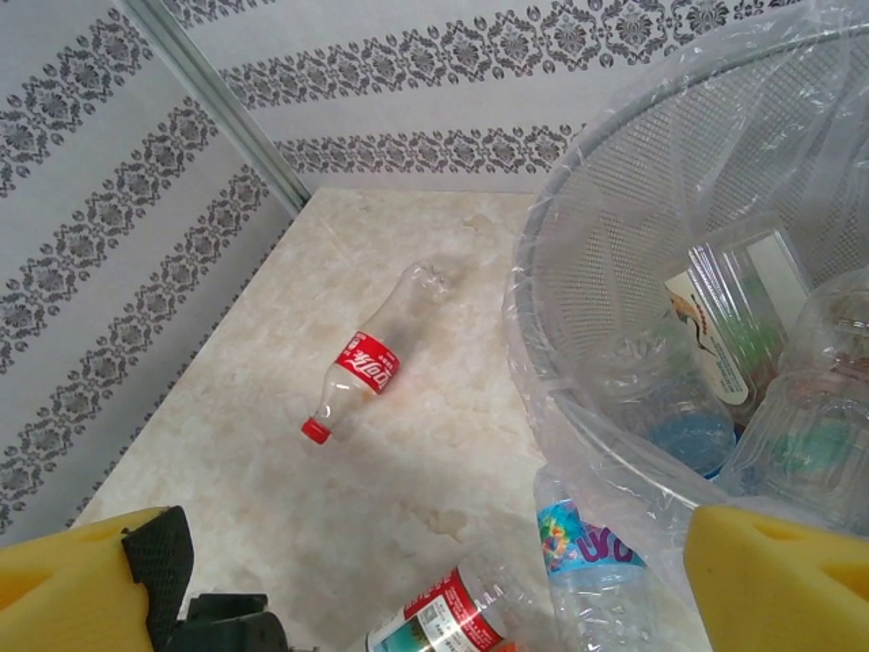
Input: From the camera's view, does the bin near (x=611, y=285) sit left or right of the gripper?
Output: Right
Input: State whether the blue-labelled bottle near (x=587, y=550) appears to the right or left of the fingertips in the image.
Output: Right
Input: Will the fingertips go beyond the bin near (x=611, y=285) if the gripper is pushed forward 10 centimetres? (Y/N)
Output: N
